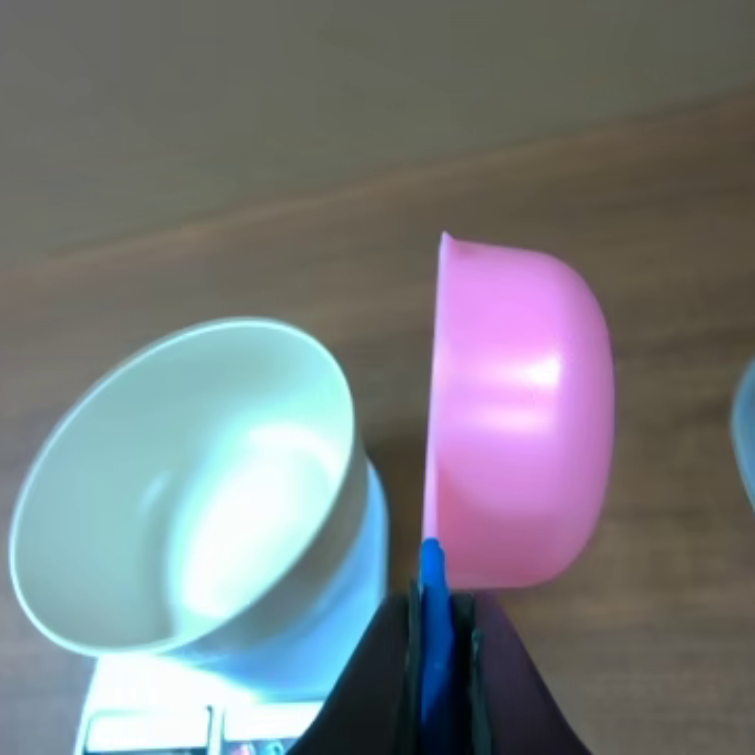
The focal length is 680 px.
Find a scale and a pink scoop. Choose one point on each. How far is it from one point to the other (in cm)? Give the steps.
Scale: at (225, 705), depth: about 31.4 cm
Pink scoop: at (523, 363), depth: about 10.0 cm
Gap across the image: about 19.2 cm
Depth gap = 31.4 - 10.0 = 21.4 cm
Total distance = sqrt(gap across the image^2 + depth gap^2) = sqrt(19.2^2 + 21.4^2) = 28.8 cm
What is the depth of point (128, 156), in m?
0.556
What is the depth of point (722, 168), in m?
0.471
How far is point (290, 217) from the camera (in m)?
0.574
